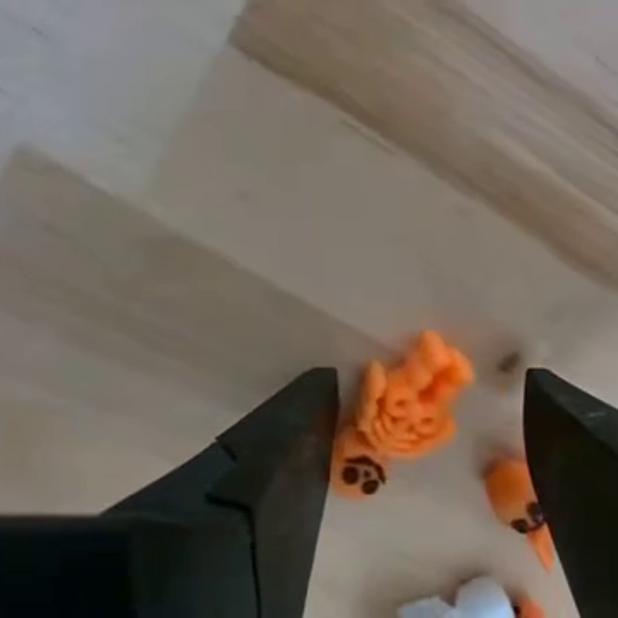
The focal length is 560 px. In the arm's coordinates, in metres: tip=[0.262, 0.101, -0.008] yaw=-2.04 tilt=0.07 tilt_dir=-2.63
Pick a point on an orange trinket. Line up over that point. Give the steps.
Orange trinket: pixel (400, 409)
Where the gripper would land: (440, 400)
Offset right in the image ≈ -0.008 m
Offset up in the image ≈ 0.002 m
Image right, in the arm's axes = (cos(yaw), sin(yaw)) = (cos(-2.04), sin(-2.04)) = (-0.452, -0.892)
Image up, in the arm's axes = (-sin(yaw), cos(yaw)) = (0.892, -0.452)
Move = offset right × image right + offset up × image up = -0.008 × (-0.452, -0.892) + 0.002 × (0.892, -0.452) = (0.005, 0.006) m
Target = tip + move = (0.262, 0.101) + (0.005, 0.006) = (0.267, 0.107) m
Length of the move = √(0.005² + 0.006²) = 0.008 m
Lined up before the move (within 0.02 m)? 0.008 < 0.02, so yes
